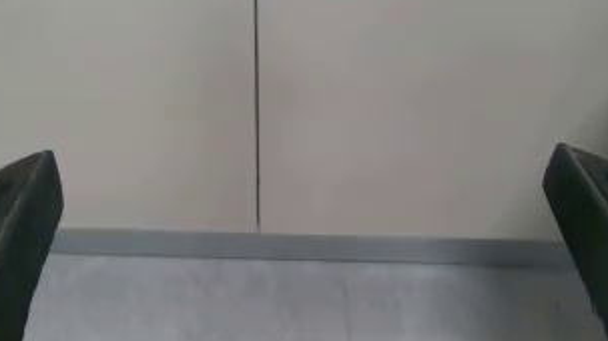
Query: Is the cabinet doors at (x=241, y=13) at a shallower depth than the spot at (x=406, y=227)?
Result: yes
